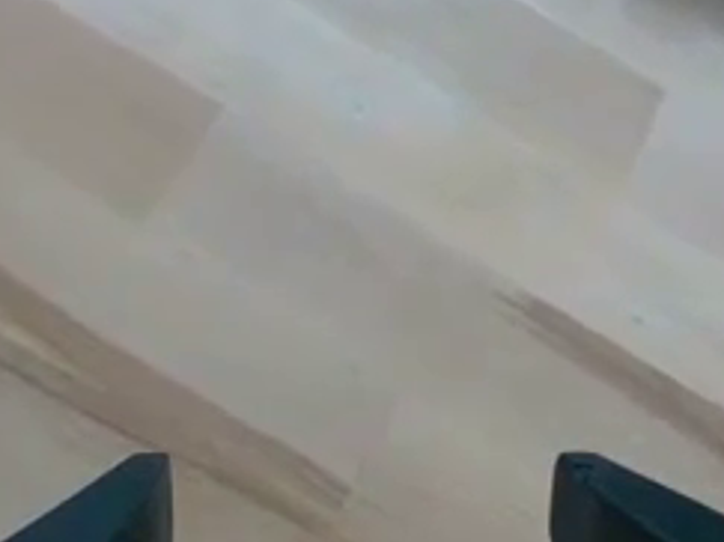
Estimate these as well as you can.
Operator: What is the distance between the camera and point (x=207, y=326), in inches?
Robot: 9.9 inches from the camera.
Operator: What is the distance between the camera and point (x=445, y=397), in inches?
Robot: 10.2 inches from the camera.
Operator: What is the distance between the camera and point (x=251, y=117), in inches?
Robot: 10.9 inches from the camera.
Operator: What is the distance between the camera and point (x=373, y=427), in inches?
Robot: 9.9 inches from the camera.
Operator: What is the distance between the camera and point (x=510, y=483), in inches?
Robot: 10.1 inches from the camera.
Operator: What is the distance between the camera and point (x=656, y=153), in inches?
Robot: 12.1 inches from the camera.
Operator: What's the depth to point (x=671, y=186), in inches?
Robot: The depth is 12.0 inches.
